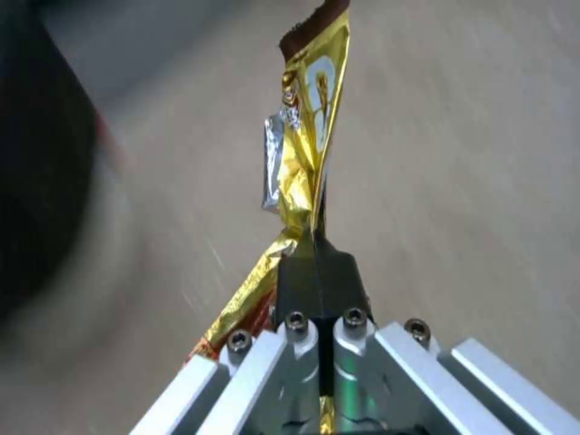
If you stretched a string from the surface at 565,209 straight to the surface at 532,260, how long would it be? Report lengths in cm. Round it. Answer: approx 10 centimeters
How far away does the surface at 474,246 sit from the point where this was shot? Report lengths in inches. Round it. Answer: It's about 16 inches away.
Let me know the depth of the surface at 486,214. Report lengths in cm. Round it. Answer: It's roughly 41 centimeters from the lens.
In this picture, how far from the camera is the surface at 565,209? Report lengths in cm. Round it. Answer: 44 centimeters, roughly.
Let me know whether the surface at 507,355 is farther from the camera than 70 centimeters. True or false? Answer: False
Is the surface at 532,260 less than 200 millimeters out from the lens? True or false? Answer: False
